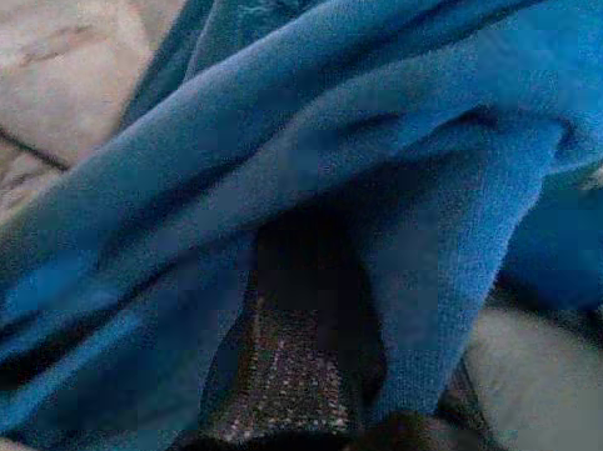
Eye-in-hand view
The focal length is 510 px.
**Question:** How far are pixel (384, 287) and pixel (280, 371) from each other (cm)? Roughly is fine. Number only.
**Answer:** 2

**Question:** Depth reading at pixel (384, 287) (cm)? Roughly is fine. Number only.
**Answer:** 8

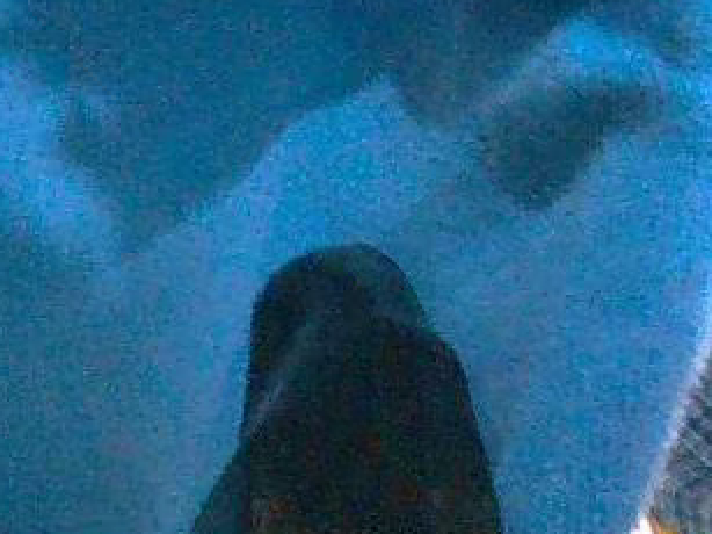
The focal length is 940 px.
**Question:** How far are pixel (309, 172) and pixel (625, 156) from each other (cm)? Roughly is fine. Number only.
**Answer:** 5

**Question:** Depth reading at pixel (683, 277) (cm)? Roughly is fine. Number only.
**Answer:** 7

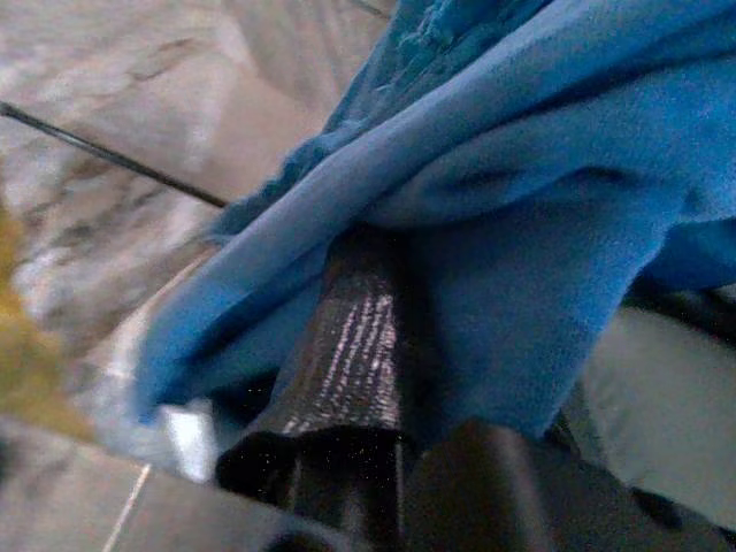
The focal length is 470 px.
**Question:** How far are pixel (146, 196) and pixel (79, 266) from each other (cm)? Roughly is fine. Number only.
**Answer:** 17

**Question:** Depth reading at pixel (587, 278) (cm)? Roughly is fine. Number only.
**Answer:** 7

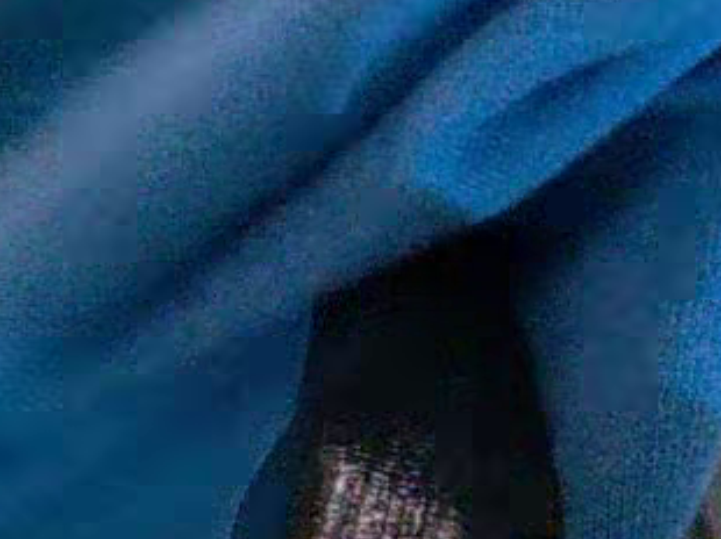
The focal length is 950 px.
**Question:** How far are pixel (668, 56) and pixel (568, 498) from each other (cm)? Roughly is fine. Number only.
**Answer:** 3

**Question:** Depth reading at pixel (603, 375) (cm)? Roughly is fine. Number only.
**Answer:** 7

